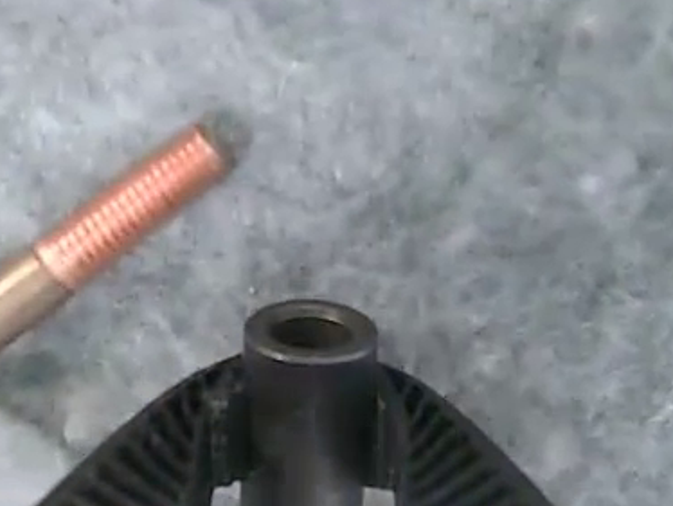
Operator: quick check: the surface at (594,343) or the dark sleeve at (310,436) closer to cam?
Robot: Should be the dark sleeve at (310,436).
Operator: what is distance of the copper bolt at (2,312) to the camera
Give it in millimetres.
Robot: Estimated at 119 mm.
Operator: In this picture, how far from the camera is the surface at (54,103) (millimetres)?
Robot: That's 123 mm.
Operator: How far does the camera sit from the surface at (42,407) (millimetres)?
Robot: Somewhere near 128 mm.
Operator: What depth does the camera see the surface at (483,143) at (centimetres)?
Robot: That's 12.6 cm.
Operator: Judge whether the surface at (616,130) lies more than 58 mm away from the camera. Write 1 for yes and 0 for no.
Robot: 1
